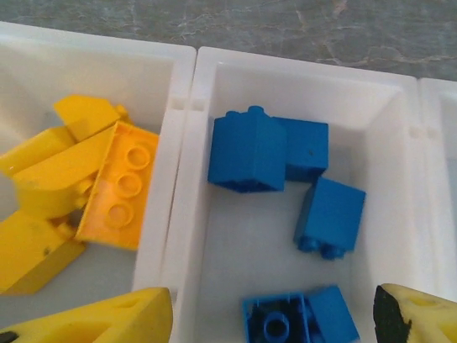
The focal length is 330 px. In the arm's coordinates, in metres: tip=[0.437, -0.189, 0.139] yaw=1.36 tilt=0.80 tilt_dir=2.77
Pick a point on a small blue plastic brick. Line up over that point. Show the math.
Small blue plastic brick: at (307, 158)
Where the gripper would land: (244, 300)
Offset right in the picture ≈ 0.038 m
Offset up in the picture ≈ 0.083 m
Picture right, in the arm's axes = (cos(yaw), sin(yaw)) = (cos(1.36), sin(1.36)) = (0.209, 0.978)
Picture up, in the arm's axes = (-sin(yaw), cos(yaw)) = (-0.978, 0.209)
Move = offset right × picture right + offset up × picture up = 0.038 × (0.209, 0.978) + 0.083 × (-0.978, 0.209) = (-0.073, 0.055) m
Goal = tip + move = (0.437, -0.189) + (-0.073, 0.055) = (0.364, -0.134) m
Distance to move = √((-0.073)² + 0.055²) = 0.091 m
Lined up to begin with (within 0.02 m)? 0.091 ≥ 0.02, so no
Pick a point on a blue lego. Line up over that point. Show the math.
Blue lego: at (331, 211)
Where the gripper would land: (244, 300)
Offset right in the picture ≈ 0.052 m
Offset up in the picture ≈ 0.050 m
Picture right, in the arm's axes = (cos(yaw), sin(yaw)) = (cos(1.36), sin(1.36)) = (0.209, 0.978)
Picture up, in the arm's axes = (-sin(yaw), cos(yaw)) = (-0.978, 0.209)
Move = offset right × picture right + offset up × picture up = 0.052 × (0.209, 0.978) + 0.050 × (-0.978, 0.209) = (-0.038, 0.061) m
Goal = tip + move = (0.437, -0.189) + (-0.038, 0.061) = (0.399, -0.128) m
Distance to move = √((-0.038)² + 0.061²) = 0.072 m
Lined up to begin with (within 0.02 m)? 0.072 ≥ 0.02, so no
